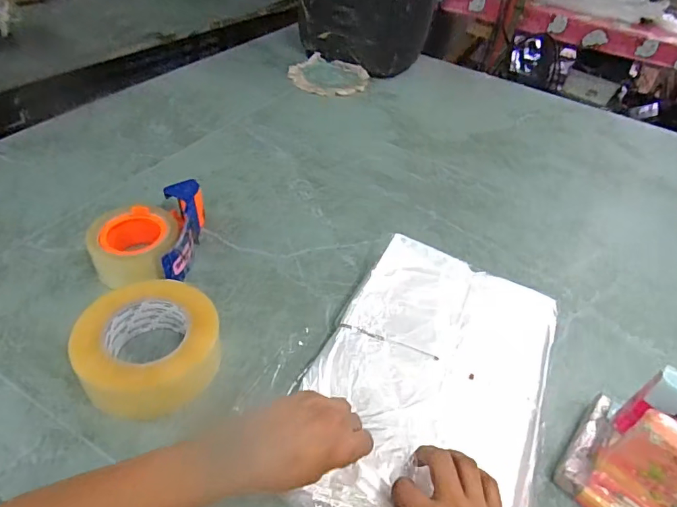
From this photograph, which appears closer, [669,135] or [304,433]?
[304,433]

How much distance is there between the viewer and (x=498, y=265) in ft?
2.103

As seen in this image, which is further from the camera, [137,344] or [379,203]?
[379,203]

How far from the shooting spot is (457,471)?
0.351m

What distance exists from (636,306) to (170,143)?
77.2 cm

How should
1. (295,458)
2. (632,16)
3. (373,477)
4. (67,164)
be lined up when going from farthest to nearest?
(632,16) > (67,164) > (373,477) > (295,458)

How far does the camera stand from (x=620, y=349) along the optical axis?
1.810 ft

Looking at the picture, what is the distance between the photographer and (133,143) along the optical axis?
0.772 metres

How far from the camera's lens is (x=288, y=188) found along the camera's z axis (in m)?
0.725

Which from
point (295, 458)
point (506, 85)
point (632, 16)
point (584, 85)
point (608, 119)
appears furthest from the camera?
point (584, 85)

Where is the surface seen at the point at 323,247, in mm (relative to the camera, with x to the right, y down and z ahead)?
(-21, -8, 634)

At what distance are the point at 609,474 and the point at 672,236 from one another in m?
0.519

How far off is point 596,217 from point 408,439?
0.575m

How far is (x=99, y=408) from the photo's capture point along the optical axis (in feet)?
1.376

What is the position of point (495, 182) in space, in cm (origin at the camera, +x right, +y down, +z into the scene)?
(28.2, -12.7, 80.6)

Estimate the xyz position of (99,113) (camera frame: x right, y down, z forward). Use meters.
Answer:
(-0.439, -0.257, 0.826)

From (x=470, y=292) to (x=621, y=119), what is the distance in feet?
2.736

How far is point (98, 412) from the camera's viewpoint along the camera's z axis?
1.380 feet

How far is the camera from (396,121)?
95.4 centimetres

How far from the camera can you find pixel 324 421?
32.6 centimetres

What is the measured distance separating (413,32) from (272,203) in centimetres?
65.1

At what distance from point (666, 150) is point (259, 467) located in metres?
1.137

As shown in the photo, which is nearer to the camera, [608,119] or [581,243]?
[581,243]
